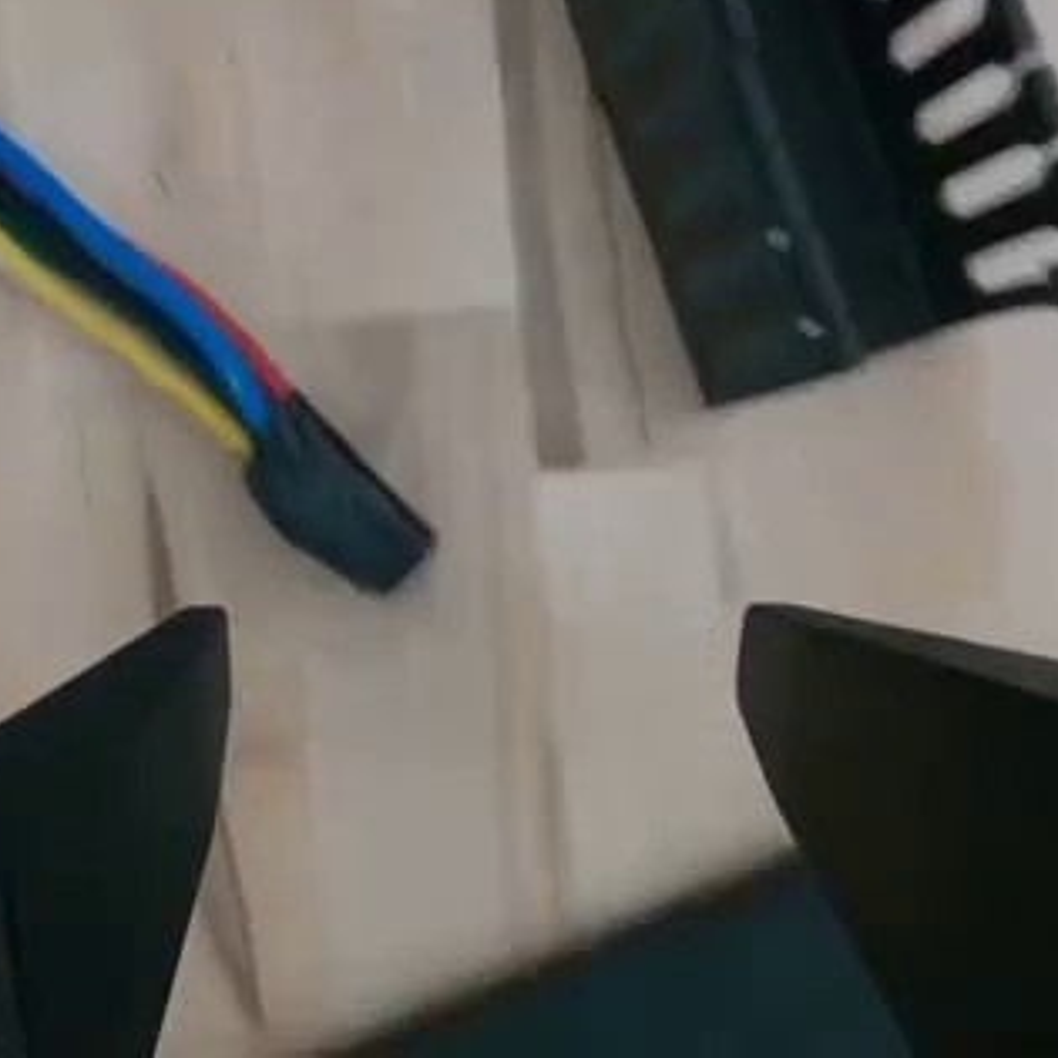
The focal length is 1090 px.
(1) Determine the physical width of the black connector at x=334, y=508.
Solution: 1.9 centimetres
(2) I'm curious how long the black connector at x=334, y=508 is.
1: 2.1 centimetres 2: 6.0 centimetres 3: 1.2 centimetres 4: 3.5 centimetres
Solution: 4: 3.5 centimetres
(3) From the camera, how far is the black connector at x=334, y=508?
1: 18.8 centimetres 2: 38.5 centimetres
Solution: 1: 18.8 centimetres
